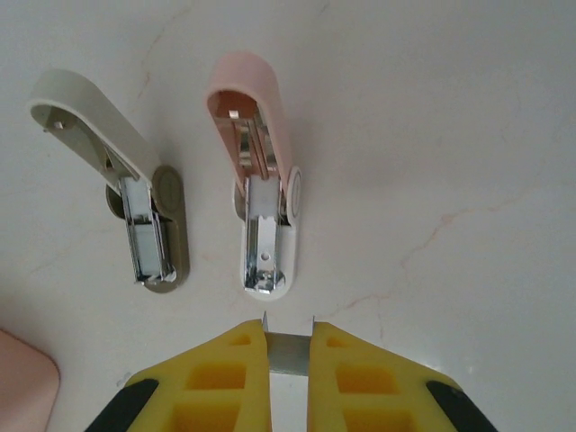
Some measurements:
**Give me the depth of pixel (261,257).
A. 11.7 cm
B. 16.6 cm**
B

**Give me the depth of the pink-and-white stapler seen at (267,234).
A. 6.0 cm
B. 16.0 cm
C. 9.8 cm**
B

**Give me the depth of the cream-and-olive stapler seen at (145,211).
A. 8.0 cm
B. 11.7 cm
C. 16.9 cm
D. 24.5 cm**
C

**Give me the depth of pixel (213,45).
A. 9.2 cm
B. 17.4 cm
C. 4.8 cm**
B

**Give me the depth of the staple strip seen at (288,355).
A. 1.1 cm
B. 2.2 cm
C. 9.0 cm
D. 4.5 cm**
C

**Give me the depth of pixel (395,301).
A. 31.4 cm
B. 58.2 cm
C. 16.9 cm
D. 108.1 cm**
C

